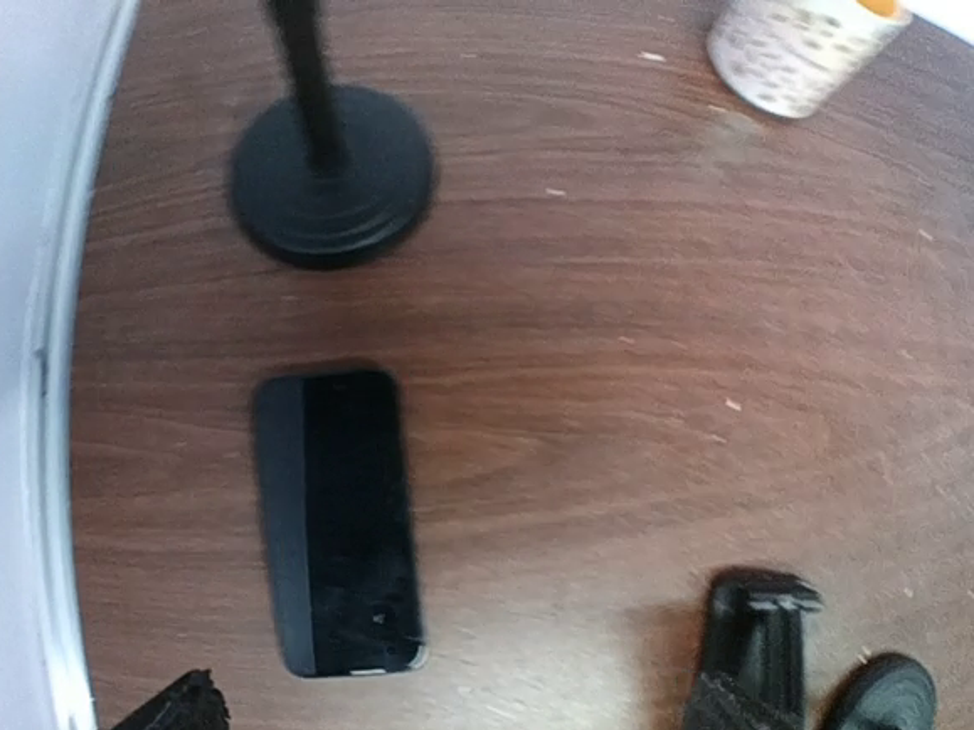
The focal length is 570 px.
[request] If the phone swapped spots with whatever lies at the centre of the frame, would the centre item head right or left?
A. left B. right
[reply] A
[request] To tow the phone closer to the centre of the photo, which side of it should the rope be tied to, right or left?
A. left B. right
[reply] B
